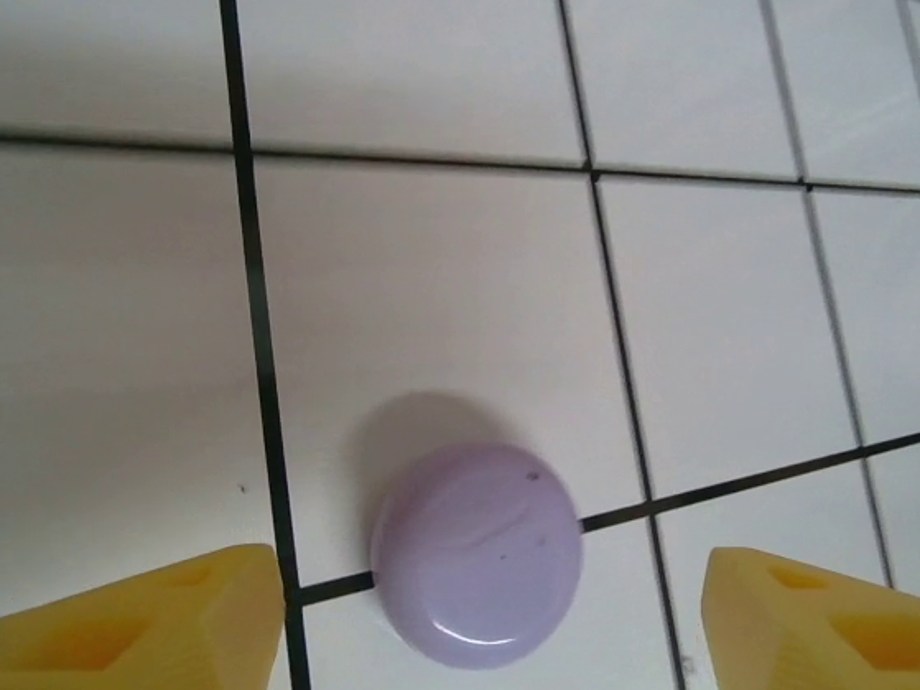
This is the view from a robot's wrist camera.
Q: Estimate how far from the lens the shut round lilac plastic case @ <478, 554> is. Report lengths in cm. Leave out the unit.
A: 13.7
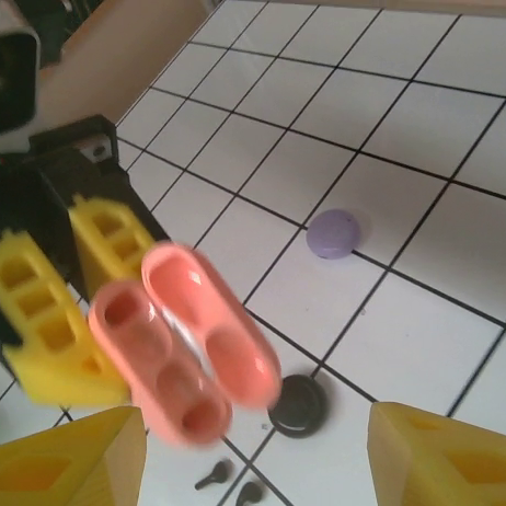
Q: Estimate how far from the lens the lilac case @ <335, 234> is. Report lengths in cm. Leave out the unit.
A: 38.9
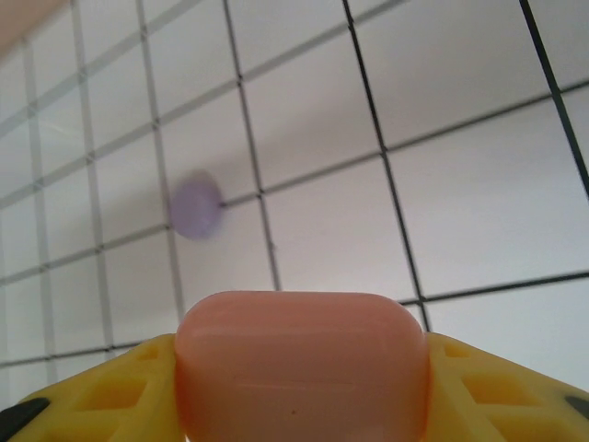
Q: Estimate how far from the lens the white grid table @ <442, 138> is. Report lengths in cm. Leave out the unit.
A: 22.8
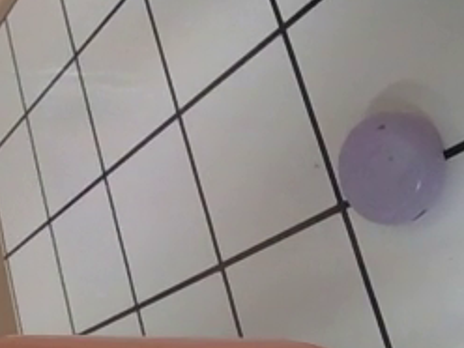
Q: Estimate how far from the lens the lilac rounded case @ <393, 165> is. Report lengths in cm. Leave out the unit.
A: 31.1
